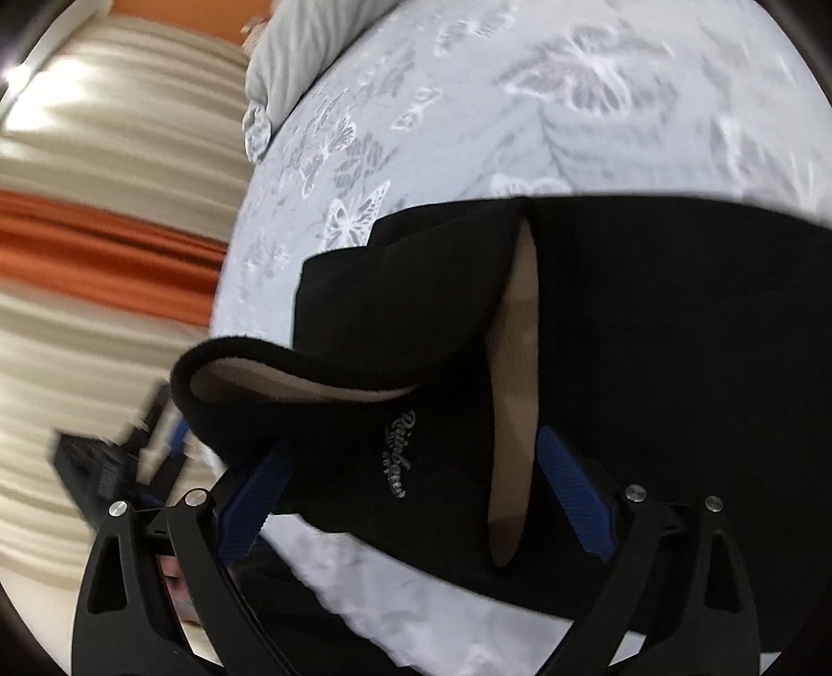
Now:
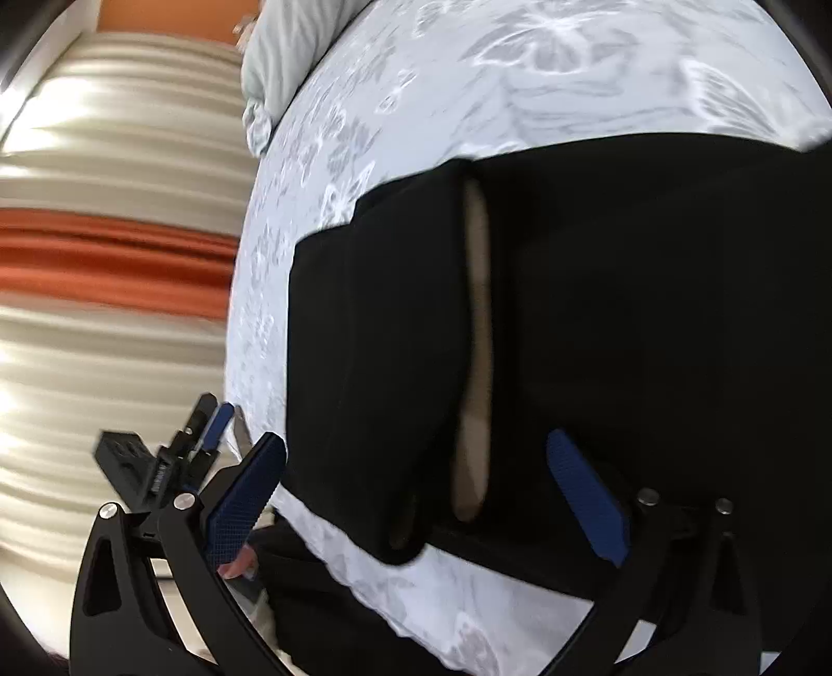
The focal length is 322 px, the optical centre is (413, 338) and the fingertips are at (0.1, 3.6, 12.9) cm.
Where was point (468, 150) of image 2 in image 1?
[503, 182]
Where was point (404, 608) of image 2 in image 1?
[411, 640]
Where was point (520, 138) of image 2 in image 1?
[560, 177]
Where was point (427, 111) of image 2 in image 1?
[453, 135]
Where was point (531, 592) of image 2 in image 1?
[553, 623]
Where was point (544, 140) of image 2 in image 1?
[586, 183]
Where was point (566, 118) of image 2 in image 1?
[607, 162]
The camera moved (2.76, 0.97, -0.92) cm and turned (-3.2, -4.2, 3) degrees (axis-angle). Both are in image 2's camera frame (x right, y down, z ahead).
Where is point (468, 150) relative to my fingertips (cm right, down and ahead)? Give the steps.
Same point in image 1: (503, 182)
Lens distortion: large, but it mostly cancels out here
Without the rotation = (503, 182) rotated by (3.2, 4.2, -3) degrees = (523, 150)
Shift in x = 523 - 468 = 55 px
Pixels from centre = 523 - 413 = 110 px
Depth = (focal length · move right - pixels from centre · move ahead) / shift = (322 · 2.76 - 110 · (-0.92)) / 55 = (888.72 - (-101.2)) / 55 = 989.92 / 55 = 18.0 cm
Right of the camera ≈ 3.5 cm
Down from the camera ≈ -12.1 cm
Offset = (right, down, depth) - fingertips = (3.5, -12.1, 18.0) - (0.1, 3.6, 12.9) = (3.4, -15.7, 5.1) cm
Between the fingers? no
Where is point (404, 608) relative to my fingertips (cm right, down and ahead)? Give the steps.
Same point in image 1: (411, 640)
Lens distortion: too large to triangulate
Estimated depth ≈ 18.0 cm
Right of the camera ≈ -0.7 cm
Down from the camera ≈ 20.6 cm
Offset = (right, down, depth) - fingertips = (-0.7, 20.6, 18.0) - (0.1, 3.6, 12.9) = (-0.8, 17.0, 5.1) cm
Between the fingers? no
